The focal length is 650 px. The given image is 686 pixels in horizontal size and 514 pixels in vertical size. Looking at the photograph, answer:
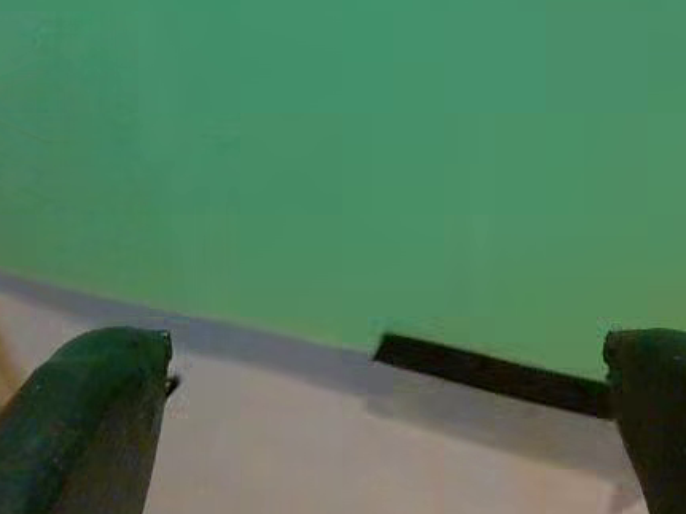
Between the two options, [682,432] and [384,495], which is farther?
[384,495]

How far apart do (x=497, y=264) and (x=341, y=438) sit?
14.4 cm

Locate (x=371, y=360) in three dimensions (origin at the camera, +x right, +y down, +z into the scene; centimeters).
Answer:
(1.3, 4.6, 28.5)

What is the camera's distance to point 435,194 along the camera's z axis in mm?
223

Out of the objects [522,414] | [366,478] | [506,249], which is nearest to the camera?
[506,249]

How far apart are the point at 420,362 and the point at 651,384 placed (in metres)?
0.179

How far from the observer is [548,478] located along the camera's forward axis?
0.283m

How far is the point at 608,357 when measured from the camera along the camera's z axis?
3.87 inches

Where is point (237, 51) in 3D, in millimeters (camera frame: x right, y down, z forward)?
(-36, -70, 223)

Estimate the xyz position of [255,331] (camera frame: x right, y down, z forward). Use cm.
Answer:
(-4.1, 3.6, 30.5)

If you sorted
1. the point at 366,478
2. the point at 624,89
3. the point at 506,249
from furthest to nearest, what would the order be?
the point at 366,478
the point at 506,249
the point at 624,89

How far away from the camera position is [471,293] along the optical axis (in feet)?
0.778

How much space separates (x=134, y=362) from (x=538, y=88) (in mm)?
153

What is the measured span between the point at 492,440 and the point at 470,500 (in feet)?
0.160

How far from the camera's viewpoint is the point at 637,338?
3.60 inches

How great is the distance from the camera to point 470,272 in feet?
0.764

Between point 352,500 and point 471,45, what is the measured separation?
10.12 inches

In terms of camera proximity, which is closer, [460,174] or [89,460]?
[89,460]

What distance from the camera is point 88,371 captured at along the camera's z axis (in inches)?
2.91

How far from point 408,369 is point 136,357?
196 millimetres

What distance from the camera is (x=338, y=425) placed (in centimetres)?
32.1

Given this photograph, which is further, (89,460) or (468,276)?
(468,276)

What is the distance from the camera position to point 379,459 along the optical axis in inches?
12.74
